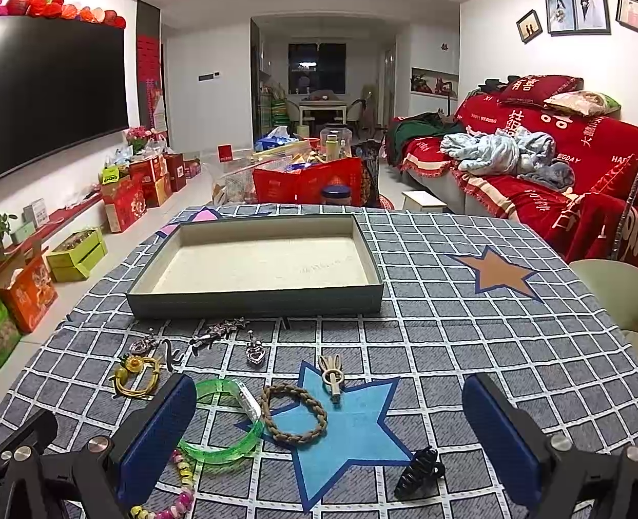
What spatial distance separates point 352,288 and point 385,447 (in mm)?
164

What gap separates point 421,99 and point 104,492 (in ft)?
16.962

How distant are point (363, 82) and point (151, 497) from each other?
6.300 meters

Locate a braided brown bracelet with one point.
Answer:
[294, 411]

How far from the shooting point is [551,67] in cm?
155.6

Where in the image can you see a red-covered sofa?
[593, 183]

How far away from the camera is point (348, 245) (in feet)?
1.569

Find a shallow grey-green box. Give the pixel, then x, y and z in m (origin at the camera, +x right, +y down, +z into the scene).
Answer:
(254, 301), at (-0.066, 0.042, 0.318)

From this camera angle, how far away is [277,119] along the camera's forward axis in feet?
18.498

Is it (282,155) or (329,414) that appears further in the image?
(282,155)

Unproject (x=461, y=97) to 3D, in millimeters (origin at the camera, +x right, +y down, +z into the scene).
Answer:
(1640, -1940, 3101)

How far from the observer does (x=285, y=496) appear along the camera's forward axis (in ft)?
0.538

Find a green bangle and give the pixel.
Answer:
(226, 424)

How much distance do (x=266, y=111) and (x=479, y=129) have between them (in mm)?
4210

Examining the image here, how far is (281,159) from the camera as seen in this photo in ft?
3.980

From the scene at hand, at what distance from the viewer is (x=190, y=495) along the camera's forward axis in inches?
6.09

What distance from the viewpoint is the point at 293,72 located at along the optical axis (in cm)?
519.9

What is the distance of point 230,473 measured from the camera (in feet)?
0.582

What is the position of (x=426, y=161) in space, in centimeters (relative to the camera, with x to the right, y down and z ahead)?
(76.6, -72.3, 212.0)

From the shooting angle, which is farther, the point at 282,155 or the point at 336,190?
the point at 282,155

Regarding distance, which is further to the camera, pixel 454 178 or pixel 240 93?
pixel 240 93
